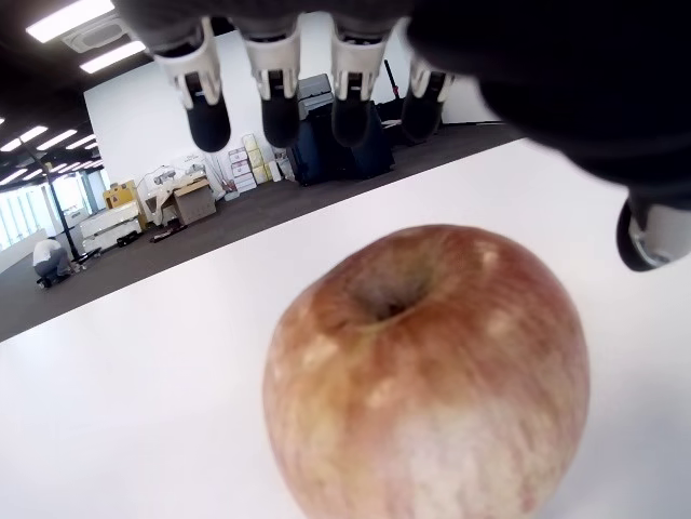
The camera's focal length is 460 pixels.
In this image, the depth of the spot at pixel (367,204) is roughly 0.507 m.
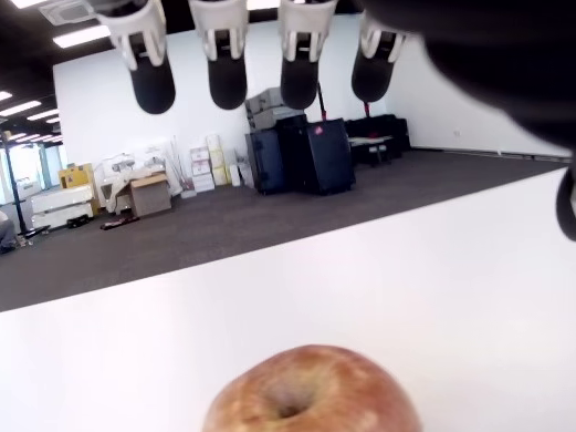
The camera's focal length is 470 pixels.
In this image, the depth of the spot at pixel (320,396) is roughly 0.143 m.
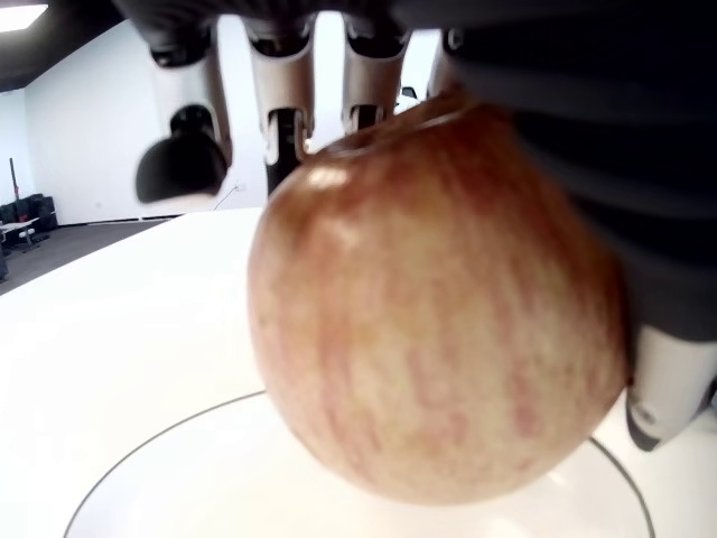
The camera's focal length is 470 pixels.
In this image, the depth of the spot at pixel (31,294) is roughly 0.534 m.
